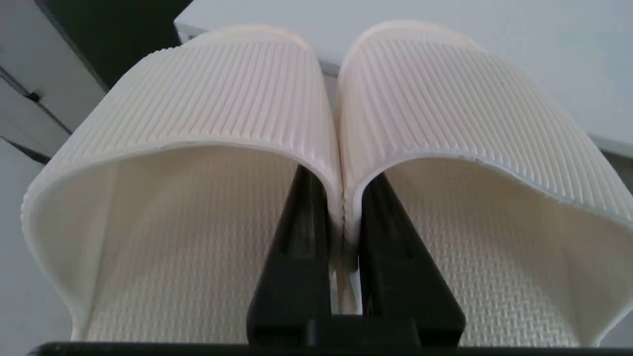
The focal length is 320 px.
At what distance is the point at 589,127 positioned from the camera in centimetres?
25.9

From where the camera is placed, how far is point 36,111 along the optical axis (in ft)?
1.371

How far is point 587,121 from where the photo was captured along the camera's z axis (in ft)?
0.861

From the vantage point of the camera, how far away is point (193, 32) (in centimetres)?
35.5

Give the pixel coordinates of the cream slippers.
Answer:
[227, 109]

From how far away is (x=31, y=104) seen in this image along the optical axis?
0.406 metres

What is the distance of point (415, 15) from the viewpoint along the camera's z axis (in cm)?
36.3
